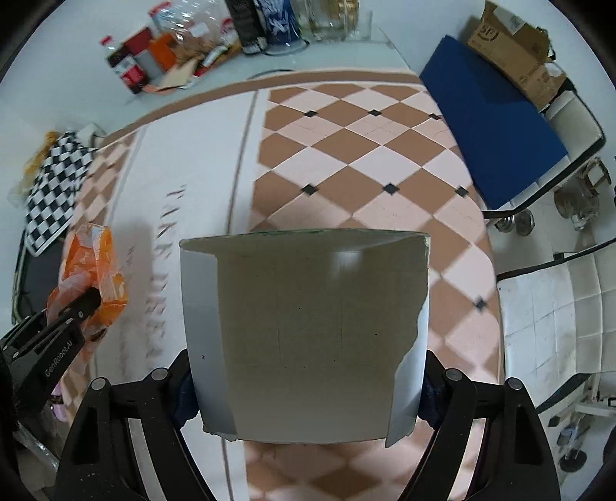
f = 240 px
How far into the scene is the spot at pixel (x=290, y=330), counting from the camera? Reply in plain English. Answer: Roughly 7.4 cm from the viewpoint.
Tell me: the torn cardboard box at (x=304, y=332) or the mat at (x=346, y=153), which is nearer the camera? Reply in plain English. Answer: That would be the torn cardboard box.
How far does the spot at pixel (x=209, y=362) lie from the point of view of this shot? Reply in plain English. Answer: The depth is 7.4 cm.
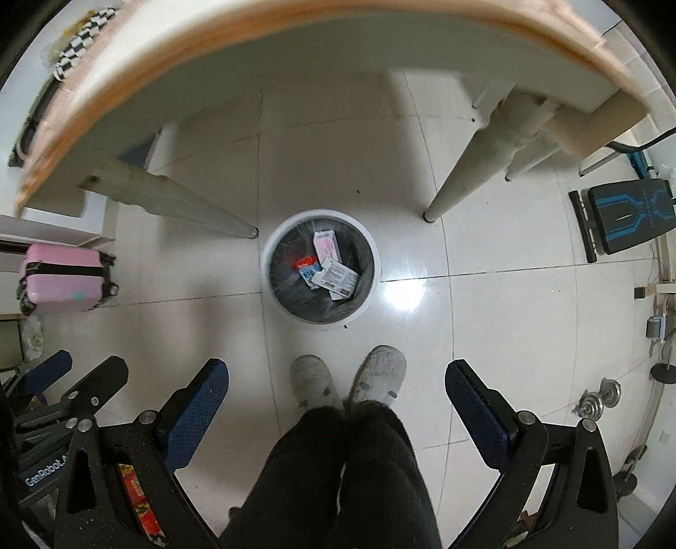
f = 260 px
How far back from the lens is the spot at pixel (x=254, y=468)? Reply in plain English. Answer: 79.0 cm or so.
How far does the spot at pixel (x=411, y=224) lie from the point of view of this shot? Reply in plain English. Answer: 75.0 cm, roughly.
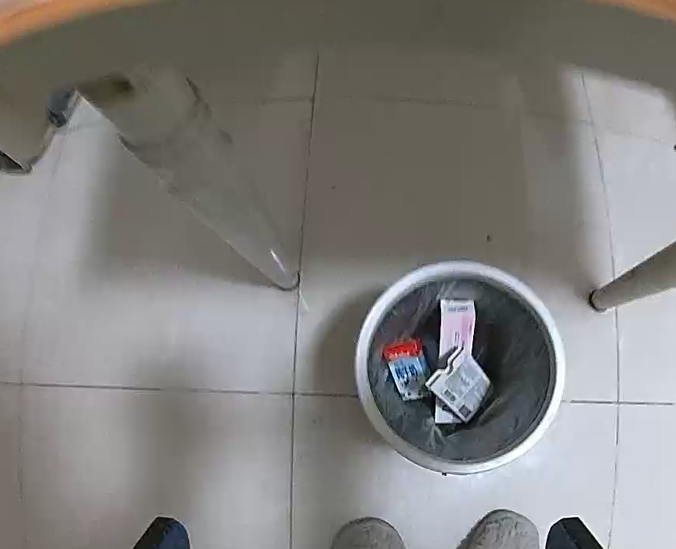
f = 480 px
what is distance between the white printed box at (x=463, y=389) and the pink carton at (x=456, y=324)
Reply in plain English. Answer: Close to 10.1 cm.
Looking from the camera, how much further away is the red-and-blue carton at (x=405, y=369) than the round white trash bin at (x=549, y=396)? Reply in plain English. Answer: 18.2 cm, approximately.
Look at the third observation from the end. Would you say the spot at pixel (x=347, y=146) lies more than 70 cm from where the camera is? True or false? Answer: false
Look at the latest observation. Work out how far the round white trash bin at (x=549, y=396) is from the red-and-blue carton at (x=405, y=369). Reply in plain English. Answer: That's roughly 23.1 cm.
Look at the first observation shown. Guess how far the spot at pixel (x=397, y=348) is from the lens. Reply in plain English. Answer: 7.3 cm from the camera.
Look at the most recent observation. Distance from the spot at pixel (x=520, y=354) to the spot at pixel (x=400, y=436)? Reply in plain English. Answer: I get 19.6 cm.
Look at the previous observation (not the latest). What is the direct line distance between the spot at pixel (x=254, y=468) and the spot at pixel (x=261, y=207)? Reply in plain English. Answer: Around 96.3 cm.
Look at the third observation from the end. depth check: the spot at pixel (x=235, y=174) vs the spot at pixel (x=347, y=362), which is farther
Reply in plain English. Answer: That's the spot at pixel (x=235, y=174).
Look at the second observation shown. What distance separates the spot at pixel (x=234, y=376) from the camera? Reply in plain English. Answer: About 79.5 cm.
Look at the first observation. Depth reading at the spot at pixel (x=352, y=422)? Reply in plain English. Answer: Maybe 7.1 cm.
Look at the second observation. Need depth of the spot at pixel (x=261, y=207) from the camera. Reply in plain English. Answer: The depth is 79.4 cm.
